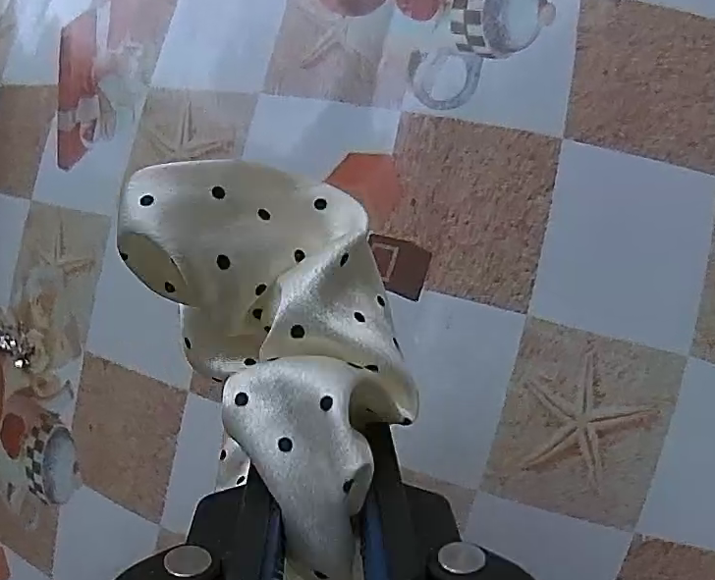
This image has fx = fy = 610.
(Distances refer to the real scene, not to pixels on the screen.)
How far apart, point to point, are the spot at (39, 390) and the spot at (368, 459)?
25.0 cm

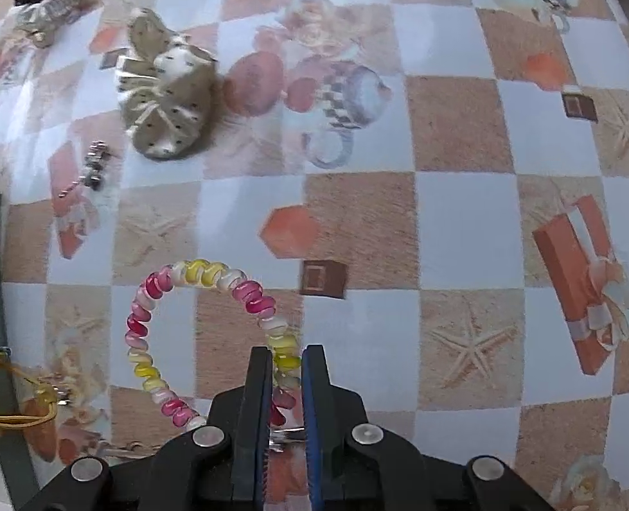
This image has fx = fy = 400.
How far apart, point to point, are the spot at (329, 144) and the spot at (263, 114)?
4.8 cm

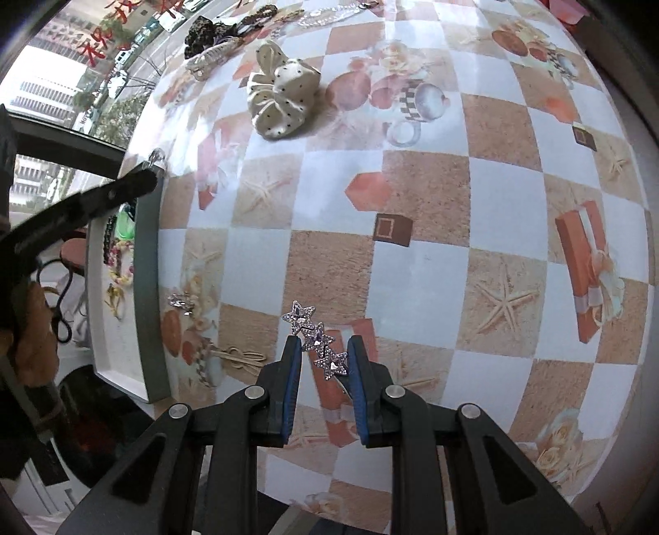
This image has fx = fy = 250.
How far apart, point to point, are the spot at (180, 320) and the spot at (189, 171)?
16.8 cm

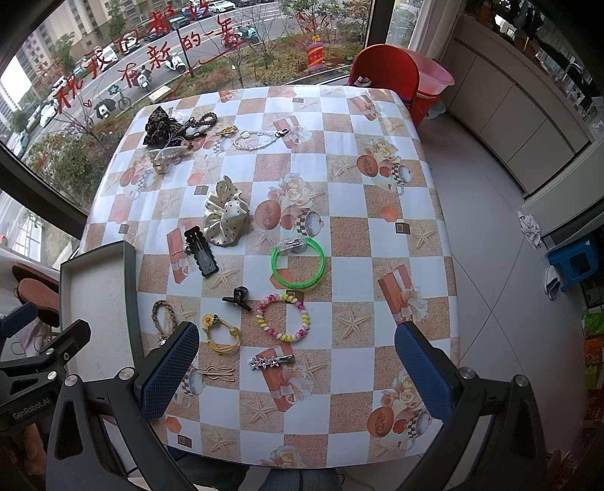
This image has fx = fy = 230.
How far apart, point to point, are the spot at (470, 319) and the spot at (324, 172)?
97.7 cm

